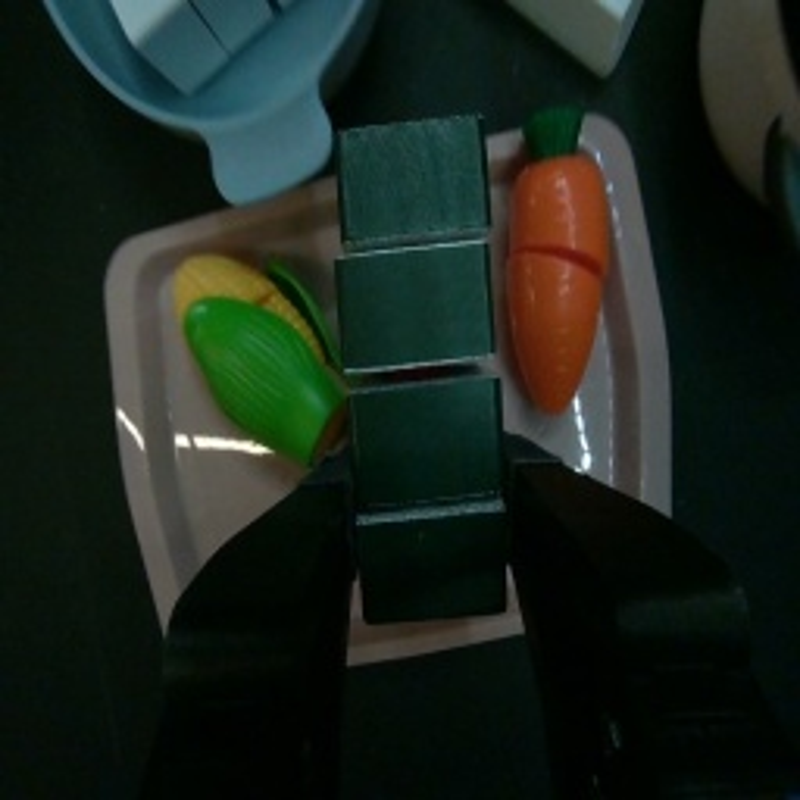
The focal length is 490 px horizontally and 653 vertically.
(1) Jaw opening for the carrot at (560,239)? [m] A rough figure will do. Use a full sentence.
Solution: The true width of the carrot at (560,239) is 0.03 m.
(2) Distance, the carrot at (560,239) to the tray at (192,482)? [m] A rough figure will do. Use a full sentence.
Solution: The straight-line distance between the carrot at (560,239) and the tray at (192,482) is 0.17 m.
(3) ok so the tray at (192,482) and the carrot at (560,239), which one is further away from the camera in this shot
Use a full sentence.
Solution: Between the tray at (192,482) and the carrot at (560,239), the one lying at greater depth is the tray.
